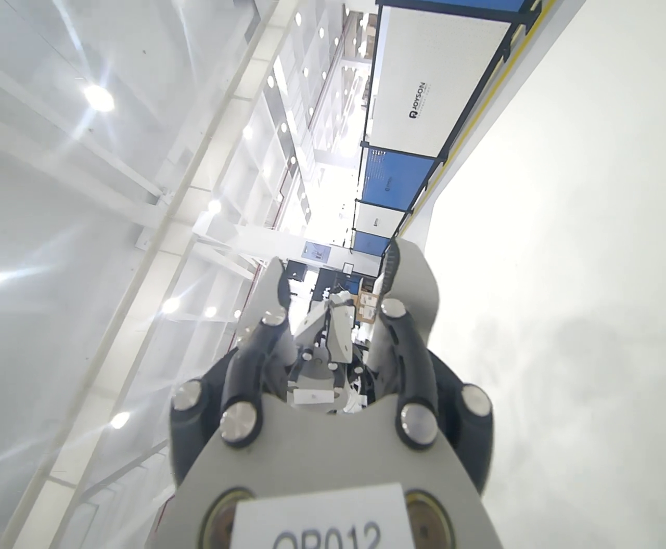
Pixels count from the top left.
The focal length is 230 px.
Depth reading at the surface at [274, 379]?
8cm.
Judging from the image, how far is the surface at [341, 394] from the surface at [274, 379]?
16cm.
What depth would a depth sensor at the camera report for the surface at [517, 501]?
20cm.
